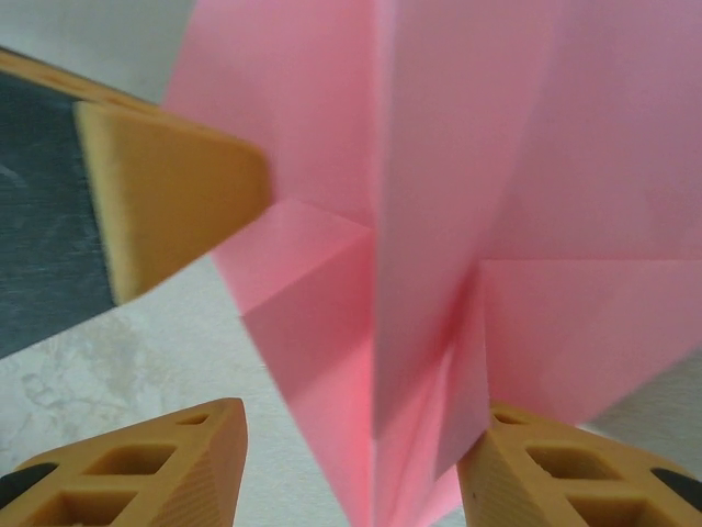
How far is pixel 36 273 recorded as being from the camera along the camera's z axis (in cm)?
7.3

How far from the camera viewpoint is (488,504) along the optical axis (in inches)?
2.88

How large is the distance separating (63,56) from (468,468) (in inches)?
8.97

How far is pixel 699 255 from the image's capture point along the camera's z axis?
0.08m

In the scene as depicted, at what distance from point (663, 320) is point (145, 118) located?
0.349 feet

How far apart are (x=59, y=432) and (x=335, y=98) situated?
256 mm

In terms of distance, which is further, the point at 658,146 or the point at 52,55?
the point at 52,55

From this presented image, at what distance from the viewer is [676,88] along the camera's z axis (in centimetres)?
8.1

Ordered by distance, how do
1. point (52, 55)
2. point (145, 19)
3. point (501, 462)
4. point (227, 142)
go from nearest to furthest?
point (501, 462) → point (227, 142) → point (145, 19) → point (52, 55)

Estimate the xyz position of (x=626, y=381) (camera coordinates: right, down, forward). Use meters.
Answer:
(0.060, 0.026, 0.092)

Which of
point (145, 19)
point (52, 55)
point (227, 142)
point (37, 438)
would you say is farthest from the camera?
point (37, 438)

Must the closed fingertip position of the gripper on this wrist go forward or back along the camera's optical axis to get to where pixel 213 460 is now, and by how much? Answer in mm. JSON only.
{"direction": "back", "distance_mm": 20}

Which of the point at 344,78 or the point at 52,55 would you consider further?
the point at 52,55

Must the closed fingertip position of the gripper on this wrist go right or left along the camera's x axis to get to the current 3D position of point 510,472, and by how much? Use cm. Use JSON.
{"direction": "right", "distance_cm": 2.3}

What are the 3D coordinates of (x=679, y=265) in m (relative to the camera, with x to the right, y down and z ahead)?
(0.066, 0.001, 0.085)

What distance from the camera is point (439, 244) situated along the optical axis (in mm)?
107

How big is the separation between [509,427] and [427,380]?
0.131 ft

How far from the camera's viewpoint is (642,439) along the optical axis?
0.09 meters

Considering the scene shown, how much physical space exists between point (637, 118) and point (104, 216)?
0.10 m

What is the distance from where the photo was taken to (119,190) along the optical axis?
2.83 inches

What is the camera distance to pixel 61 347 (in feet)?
0.76

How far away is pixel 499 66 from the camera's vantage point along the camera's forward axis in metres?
0.10

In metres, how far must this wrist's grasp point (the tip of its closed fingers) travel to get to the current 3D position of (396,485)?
0.04

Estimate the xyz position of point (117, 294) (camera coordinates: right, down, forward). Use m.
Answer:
(-0.042, 0.006, 0.078)

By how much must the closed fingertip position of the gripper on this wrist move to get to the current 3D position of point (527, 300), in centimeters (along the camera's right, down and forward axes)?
(4.1, -2.5, 0.7)

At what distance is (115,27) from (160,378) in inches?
5.65

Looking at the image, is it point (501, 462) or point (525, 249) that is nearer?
point (501, 462)
